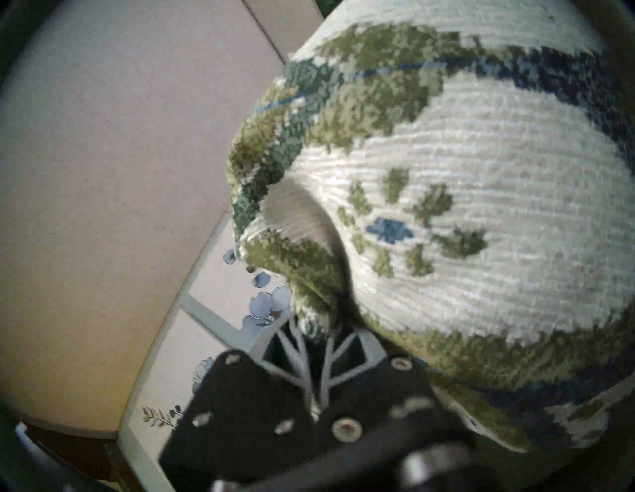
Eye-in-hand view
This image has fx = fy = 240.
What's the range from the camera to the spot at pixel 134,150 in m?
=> 1.13 meters
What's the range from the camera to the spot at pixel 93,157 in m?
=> 0.98 meters
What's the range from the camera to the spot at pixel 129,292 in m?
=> 1.26 meters
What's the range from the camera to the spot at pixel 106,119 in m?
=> 0.98 meters
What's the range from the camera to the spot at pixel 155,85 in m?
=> 1.12 meters
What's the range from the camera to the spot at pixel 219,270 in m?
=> 1.31 meters
